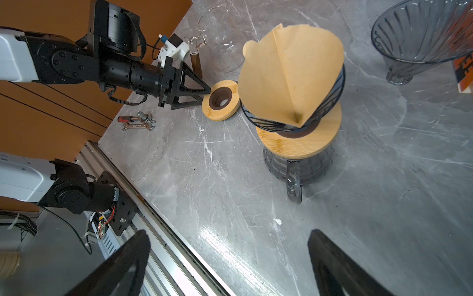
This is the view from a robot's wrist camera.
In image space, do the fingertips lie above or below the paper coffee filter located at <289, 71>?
In the shot, the fingertips are below the paper coffee filter located at <289, 71>.
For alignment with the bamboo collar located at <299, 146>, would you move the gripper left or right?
Pretty sure it's right.
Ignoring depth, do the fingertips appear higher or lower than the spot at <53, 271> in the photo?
The fingertips are higher in the photo.
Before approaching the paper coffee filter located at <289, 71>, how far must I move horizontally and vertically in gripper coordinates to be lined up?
It's 0.065 metres to the right and 0.071 metres up in the gripper's frame.
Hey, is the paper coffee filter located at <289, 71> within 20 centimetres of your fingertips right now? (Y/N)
Y.
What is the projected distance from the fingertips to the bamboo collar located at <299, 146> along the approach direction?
Roughly 0.105 metres.
